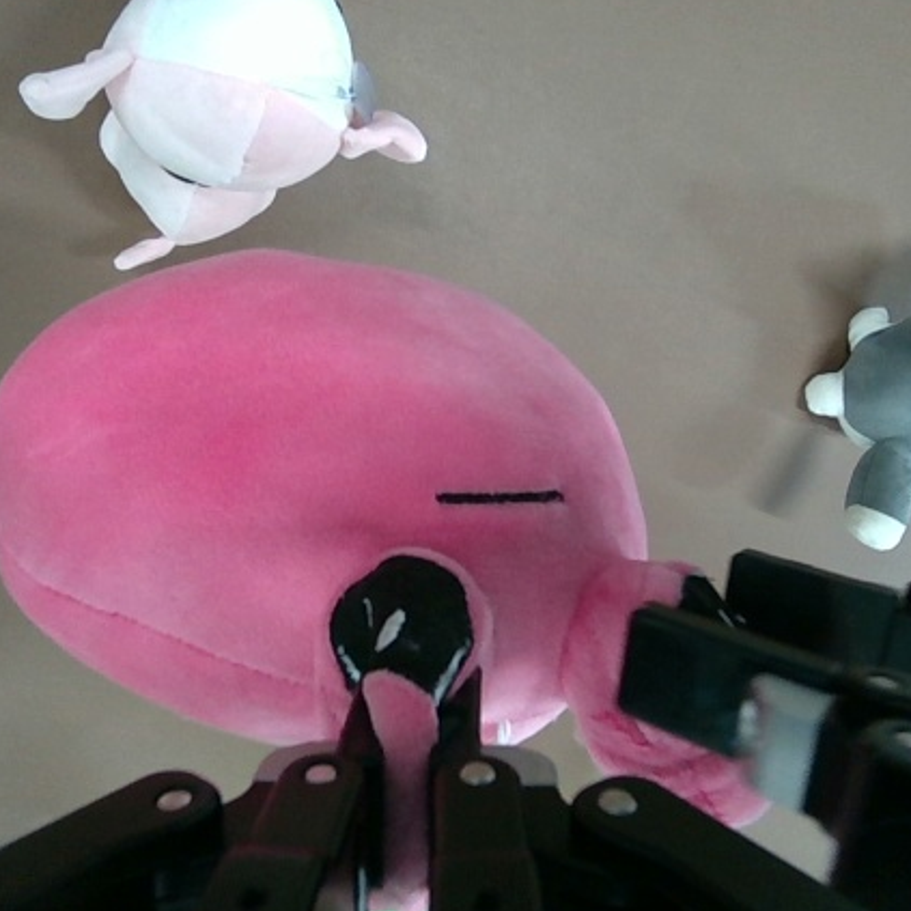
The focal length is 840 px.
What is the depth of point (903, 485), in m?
0.694
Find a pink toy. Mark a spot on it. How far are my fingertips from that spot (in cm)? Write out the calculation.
Where the fingertips would meet: pixel (419, 744), depth ≈ 16.4 cm
Pink toy: pixel (291, 472), depth ≈ 17.6 cm
Ahead = object depth − fingertip depth = 17.6 − 16.4 = 1.2 cm
Right of the fingertips ≈ -2.8 cm
Down from the fingertips ≈ -5.3 cm
Distance = √(ahead² + right² + down²) = √(1.2² + (-2.8)² + (-5.3)²) = 6.1 cm
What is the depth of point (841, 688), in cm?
14.5
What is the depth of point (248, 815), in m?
0.115
